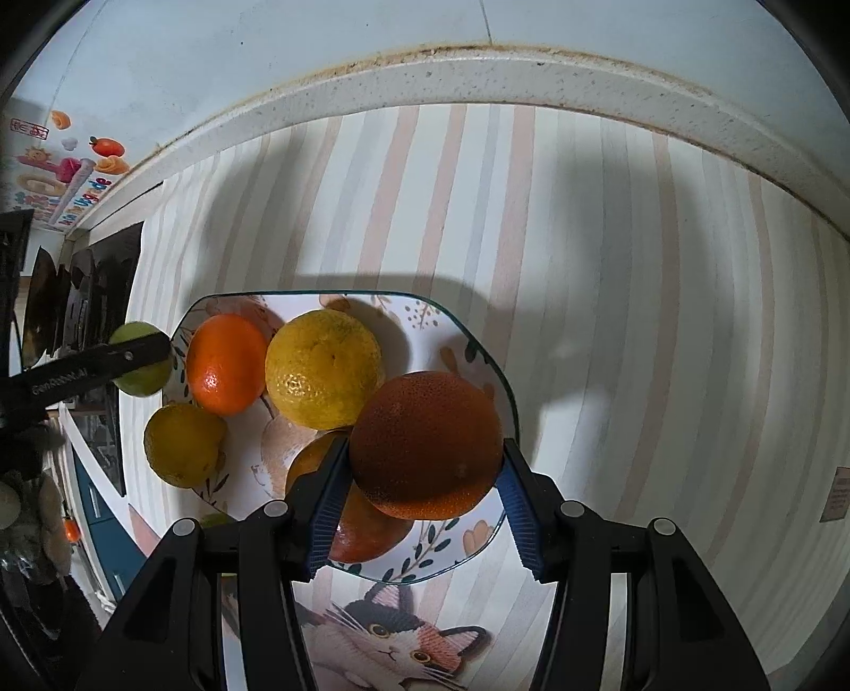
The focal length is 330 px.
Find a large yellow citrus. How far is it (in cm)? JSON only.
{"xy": [324, 369], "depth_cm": 13.5}
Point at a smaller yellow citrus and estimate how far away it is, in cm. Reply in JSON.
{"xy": [183, 444], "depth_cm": 17.0}
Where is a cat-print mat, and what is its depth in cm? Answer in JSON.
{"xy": [393, 642], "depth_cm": 18.1}
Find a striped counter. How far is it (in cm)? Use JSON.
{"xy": [663, 318], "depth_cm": 14.2}
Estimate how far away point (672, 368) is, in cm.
14.0
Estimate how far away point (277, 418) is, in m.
0.201
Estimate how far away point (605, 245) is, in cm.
15.2
